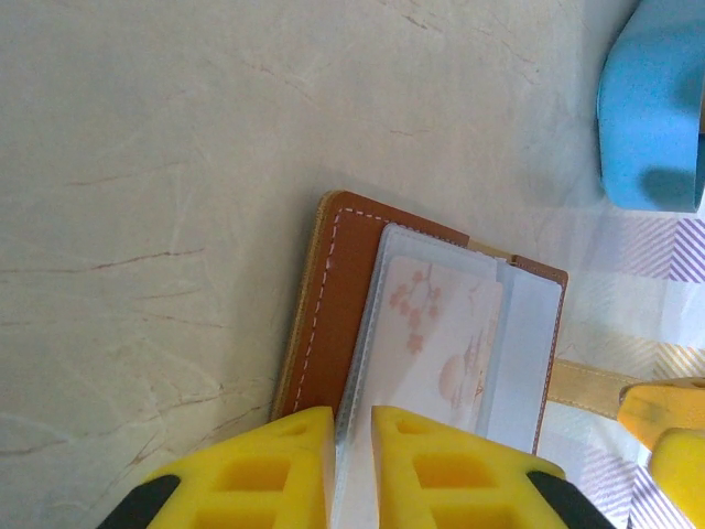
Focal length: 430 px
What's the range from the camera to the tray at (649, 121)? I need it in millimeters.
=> around 205 mm
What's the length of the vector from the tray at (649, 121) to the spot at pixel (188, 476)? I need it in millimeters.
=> around 242 mm
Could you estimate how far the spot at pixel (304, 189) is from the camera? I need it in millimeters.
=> around 87 mm
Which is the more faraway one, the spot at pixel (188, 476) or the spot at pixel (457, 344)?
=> the spot at pixel (457, 344)
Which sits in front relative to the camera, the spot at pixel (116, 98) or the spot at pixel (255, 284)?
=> the spot at pixel (116, 98)
